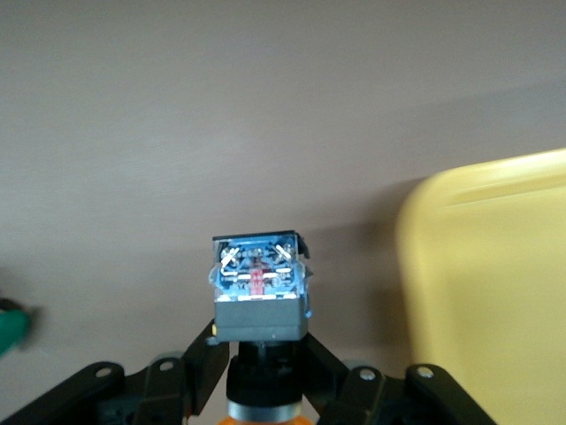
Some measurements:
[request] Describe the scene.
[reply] A black gripper reaches in from the bottom edge, with a small part in clear blue and grey plastic between its arms. A yellow tray or bin with a rounded corner is on the right, and part of a green object shows at the left edge. The background is a plain grey surface.
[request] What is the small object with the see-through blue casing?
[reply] Possibly a mechanical keyboard switch
[request] What's the camera's distance to pixel 551,246? Roughly is fine.
[reply] That's 22 centimetres.
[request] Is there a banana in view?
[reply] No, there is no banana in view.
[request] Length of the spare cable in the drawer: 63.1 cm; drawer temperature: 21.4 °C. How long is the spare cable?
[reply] 63.1 cm
